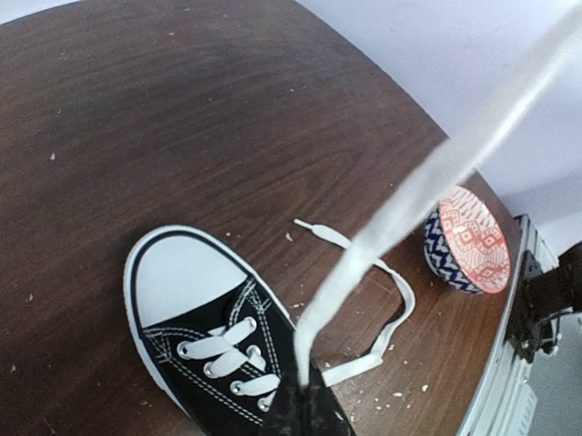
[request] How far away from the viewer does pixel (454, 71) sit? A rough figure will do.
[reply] 45 centimeters.
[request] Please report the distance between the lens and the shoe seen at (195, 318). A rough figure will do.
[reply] 15 centimeters.
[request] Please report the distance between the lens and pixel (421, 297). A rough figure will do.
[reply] 28 centimeters.
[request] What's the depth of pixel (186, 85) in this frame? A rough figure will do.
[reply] 28 centimeters.
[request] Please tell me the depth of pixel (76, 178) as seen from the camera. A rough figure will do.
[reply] 19 centimeters.
